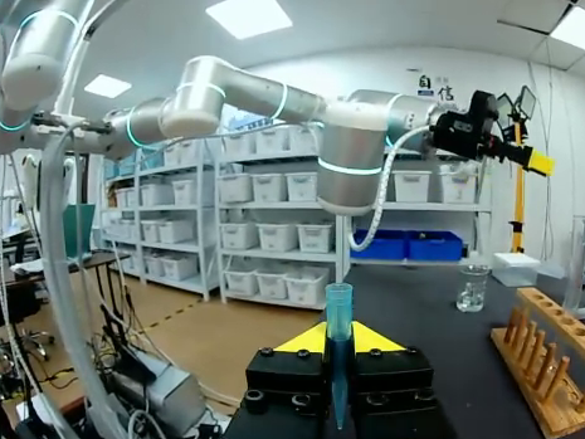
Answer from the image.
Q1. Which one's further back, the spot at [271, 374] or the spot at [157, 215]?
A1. The spot at [157, 215].

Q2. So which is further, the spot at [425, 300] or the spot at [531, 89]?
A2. The spot at [531, 89].

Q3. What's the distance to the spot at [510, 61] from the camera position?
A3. 1.71m.

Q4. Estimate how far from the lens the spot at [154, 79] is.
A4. 2.96m.

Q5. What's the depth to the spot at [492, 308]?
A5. 0.40m.

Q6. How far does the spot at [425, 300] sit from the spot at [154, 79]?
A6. 3.95m.

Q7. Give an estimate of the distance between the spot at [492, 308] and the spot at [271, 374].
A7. 0.53m.

